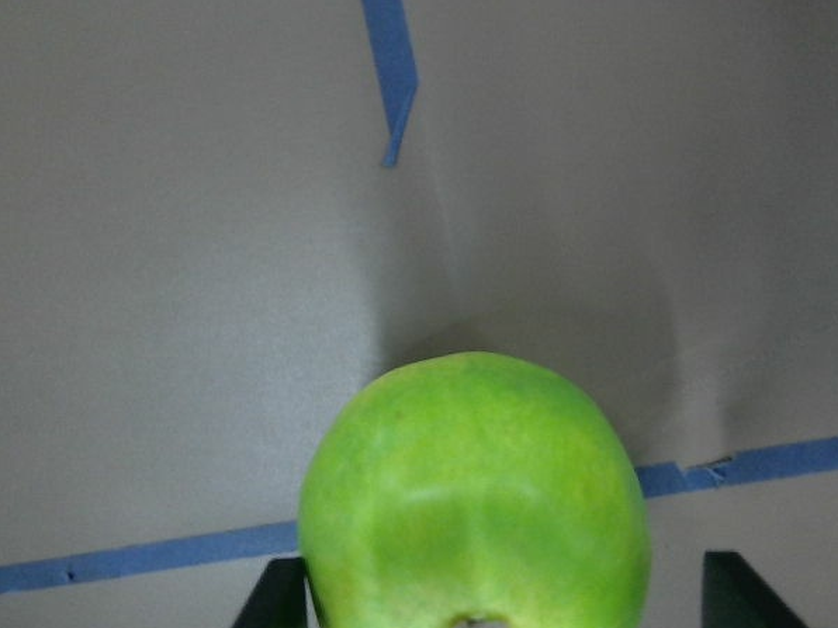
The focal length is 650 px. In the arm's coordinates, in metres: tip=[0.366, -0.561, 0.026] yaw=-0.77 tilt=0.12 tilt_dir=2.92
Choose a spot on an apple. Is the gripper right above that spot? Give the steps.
Apple: pixel (477, 489)
Where the gripper would land: (499, 569)
Gap right in the picture ~ -0.002 m
Gap up in the picture ~ 0.034 m
Picture right, in the arm's axes = (cos(yaw), sin(yaw)) = (cos(-0.77), sin(-0.77)) = (0.718, -0.696)
Picture up, in the arm's axes = (-sin(yaw), cos(yaw)) = (0.696, 0.718)
Move = gap right * picture right + gap up * picture up = -0.002 * (0.718, -0.696) + 0.034 * (0.696, 0.718) = (0.022, 0.026) m
Goal = tip + move = (0.366, -0.561) + (0.022, 0.026) = (0.388, -0.535) m
Length of the move = sqrt(0.022**2 + 0.026**2) = 0.034 m
Lined up (within 0.02 m)? 0.034 >= 0.02, so no
